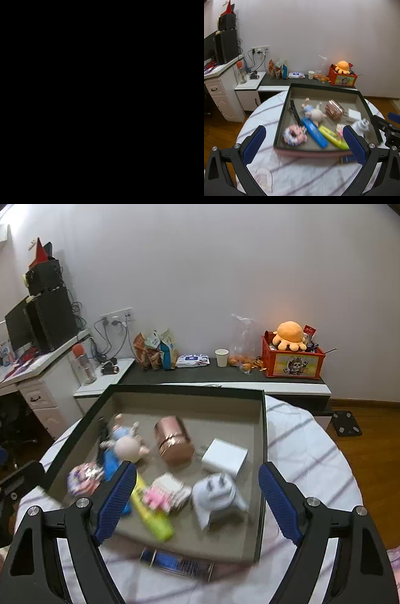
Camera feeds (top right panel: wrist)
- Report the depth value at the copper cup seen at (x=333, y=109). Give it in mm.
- 272 millimeters
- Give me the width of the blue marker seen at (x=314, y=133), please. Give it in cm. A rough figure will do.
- 3 centimeters
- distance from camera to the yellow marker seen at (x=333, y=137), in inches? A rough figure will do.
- 9 inches
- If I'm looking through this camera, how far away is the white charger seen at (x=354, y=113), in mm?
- 281 millimeters
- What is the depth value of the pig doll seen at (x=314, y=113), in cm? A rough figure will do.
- 26 centimeters
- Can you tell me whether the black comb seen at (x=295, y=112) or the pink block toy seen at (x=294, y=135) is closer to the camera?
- the pink block toy
